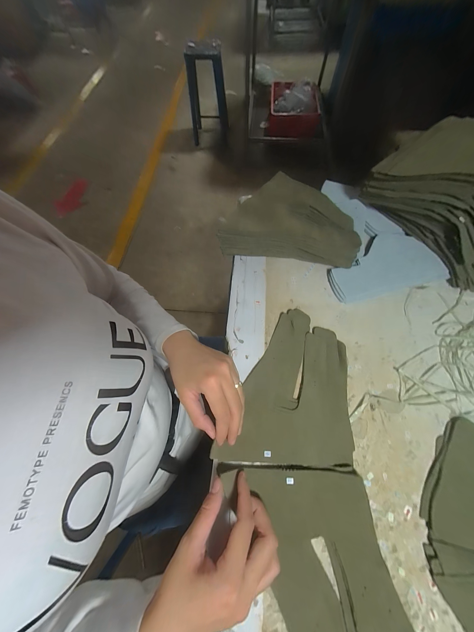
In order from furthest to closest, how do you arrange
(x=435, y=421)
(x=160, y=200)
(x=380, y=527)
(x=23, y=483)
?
(x=160, y=200) → (x=435, y=421) → (x=380, y=527) → (x=23, y=483)

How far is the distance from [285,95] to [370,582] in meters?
2.821

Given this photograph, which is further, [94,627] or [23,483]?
[94,627]

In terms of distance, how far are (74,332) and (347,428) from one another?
12.21 inches

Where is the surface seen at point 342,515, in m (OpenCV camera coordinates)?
(0.113, 0.214, 0.227)

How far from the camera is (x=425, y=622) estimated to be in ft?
0.658

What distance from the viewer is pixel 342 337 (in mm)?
314

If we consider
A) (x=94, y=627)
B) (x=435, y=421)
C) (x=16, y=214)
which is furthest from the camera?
(x=435, y=421)

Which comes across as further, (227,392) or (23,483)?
(227,392)

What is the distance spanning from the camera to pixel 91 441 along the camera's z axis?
0.531ft

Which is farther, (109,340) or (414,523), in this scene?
(414,523)

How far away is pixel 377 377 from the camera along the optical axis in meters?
0.289

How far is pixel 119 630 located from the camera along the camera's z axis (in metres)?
0.174

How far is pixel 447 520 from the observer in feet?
0.745

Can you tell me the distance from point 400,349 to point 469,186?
8.96 inches

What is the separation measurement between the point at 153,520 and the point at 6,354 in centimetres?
41.7

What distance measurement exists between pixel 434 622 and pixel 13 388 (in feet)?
1.359

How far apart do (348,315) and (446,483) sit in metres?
0.220

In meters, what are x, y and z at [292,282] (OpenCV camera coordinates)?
(0.093, -0.056, 0.354)

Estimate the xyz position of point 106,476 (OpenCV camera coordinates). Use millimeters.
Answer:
(-104, 128, 169)

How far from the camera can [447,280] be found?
1.117ft

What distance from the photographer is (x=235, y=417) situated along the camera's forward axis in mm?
236

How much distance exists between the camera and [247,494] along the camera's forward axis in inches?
8.54
